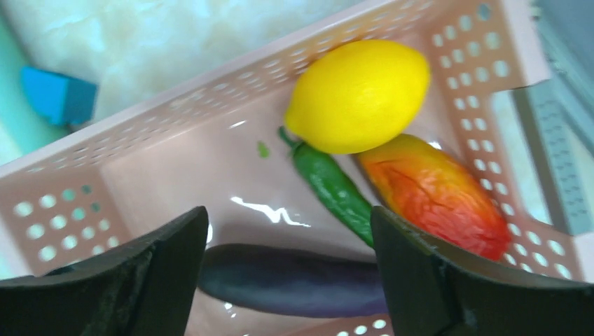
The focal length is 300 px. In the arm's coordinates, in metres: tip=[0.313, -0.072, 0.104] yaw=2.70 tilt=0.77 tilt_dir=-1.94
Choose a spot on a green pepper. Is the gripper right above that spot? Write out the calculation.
Green pepper: pixel (333, 189)
Spot straight below the gripper: (298, 184)
Error right in the picture ≈ 0.025 m
Error up in the picture ≈ 0.002 m
Picture right, in the arm's axes = (cos(yaw), sin(yaw)) = (cos(2.70), sin(2.70)) = (-0.904, 0.427)
Picture up, in the arm's axes = (-sin(yaw), cos(yaw)) = (-0.427, -0.904)
Move = error right × picture right + error up × picture up = 0.025 × (-0.904, 0.427) + 0.002 × (-0.427, -0.904) = (-0.023, 0.009) m
Target = tip + move = (0.313, -0.072) + (-0.023, 0.009) = (0.290, -0.063) m
Length of the move = √((-0.023)² + 0.009²) = 0.025 m
Lined up (within 0.02 m)? 0.025 ≥ 0.02, so no
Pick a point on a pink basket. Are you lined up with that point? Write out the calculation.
Pink basket: pixel (63, 210)
Spot straight below the gripper: (298, 184)
Error right in the picture ≈ -0.155 m
Error up in the picture ≈ -0.012 m
Picture right, in the arm's axes = (cos(yaw), sin(yaw)) = (cos(2.70), sin(2.70)) = (-0.904, 0.427)
Picture up, in the arm's axes = (-sin(yaw), cos(yaw)) = (-0.427, -0.904)
Move = error right × picture right + error up × picture up = -0.155 × (-0.904, 0.427) + (-0.012) × (-0.427, -0.904) = (0.145, -0.055) m
Target = tip + move = (0.313, -0.072) + (0.145, -0.055) = (0.458, -0.127) m
Length of the move = √(0.145² + (-0.055)²) = 0.155 m
Lined up (within 0.02 m)? 0.155 ≥ 0.02, so no
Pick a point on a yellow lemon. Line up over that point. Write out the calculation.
Yellow lemon: pixel (357, 94)
Spot straight below the gripper: (298, 184)
Error right in the picture ≈ 0.034 m
Error up in the picture ≈ 0.059 m
Picture right, in the arm's axes = (cos(yaw), sin(yaw)) = (cos(2.70), sin(2.70)) = (-0.904, 0.427)
Picture up, in the arm's axes = (-sin(yaw), cos(yaw)) = (-0.427, -0.904)
Move = error right × picture right + error up × picture up = 0.034 × (-0.904, 0.427) + 0.059 × (-0.427, -0.904) = (-0.056, -0.039) m
Target = tip + move = (0.313, -0.072) + (-0.056, -0.039) = (0.257, -0.111) m
Length of the move = √((-0.056)² + (-0.039)²) = 0.068 m
Already lined up (within 0.02 m)? 0.068 ≥ 0.02, so no
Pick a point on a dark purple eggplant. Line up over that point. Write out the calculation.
Dark purple eggplant: pixel (294, 280)
Spot straight below the gripper: (298, 184)
Error right in the picture ≈ -0.001 m
Error up in the picture ≈ -0.059 m
Picture right, in the arm's axes = (cos(yaw), sin(yaw)) = (cos(2.70), sin(2.70)) = (-0.904, 0.427)
Picture up, in the arm's axes = (-sin(yaw), cos(yaw)) = (-0.427, -0.904)
Move = error right × picture right + error up × picture up = -0.001 × (-0.904, 0.427) + (-0.059) × (-0.427, -0.904) = (0.026, 0.053) m
Target = tip + move = (0.313, -0.072) + (0.026, 0.053) = (0.339, -0.019) m
Length of the move = √(0.026² + 0.053²) = 0.059 m
Already lined up (within 0.02 m)? 0.059 ≥ 0.02, so no
